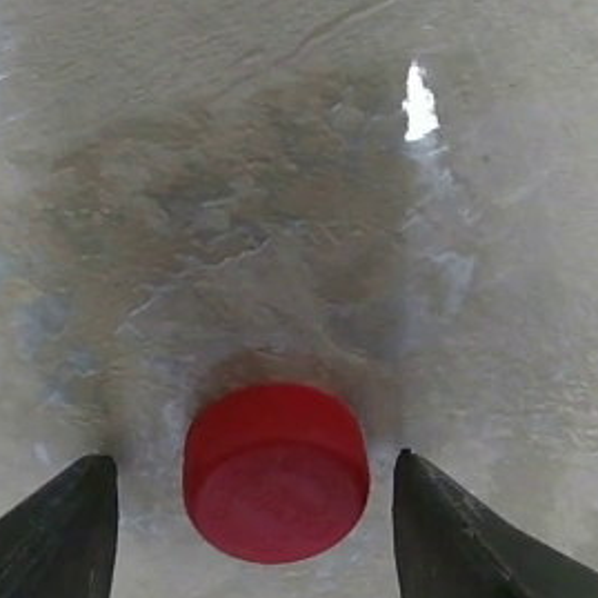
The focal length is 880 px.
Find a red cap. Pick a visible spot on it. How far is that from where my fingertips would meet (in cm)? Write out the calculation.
Where the fingertips would meet: pixel (251, 470), depth: about 14.9 cm
Red cap: pixel (274, 456), depth: about 13.7 cm
Ahead = object depth - fingertip depth = 13.7 - 14.9 = -1.2 cm
Right of the fingertips: about 0.4 cm
Down from the fingertips: about -0.4 cm
Total distance = sqrt(ahead^2 + right^2 + down^2) = sqrt((-1.2)^2 + 0.4^2 + (-0.4)^2) = 1.3 cm
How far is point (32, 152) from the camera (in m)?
0.121
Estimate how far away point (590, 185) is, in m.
0.129
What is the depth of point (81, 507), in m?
0.120
